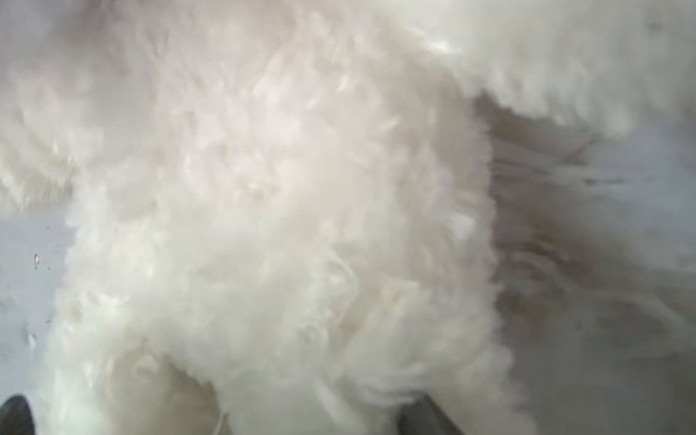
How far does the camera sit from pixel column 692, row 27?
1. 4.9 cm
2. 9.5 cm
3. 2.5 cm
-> 2
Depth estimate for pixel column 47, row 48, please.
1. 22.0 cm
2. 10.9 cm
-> 2
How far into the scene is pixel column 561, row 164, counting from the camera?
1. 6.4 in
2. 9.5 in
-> 1
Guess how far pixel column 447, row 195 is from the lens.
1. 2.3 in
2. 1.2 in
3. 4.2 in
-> 3
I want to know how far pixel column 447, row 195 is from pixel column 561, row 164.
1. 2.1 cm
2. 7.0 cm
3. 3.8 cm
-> 2
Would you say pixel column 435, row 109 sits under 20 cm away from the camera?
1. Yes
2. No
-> 1
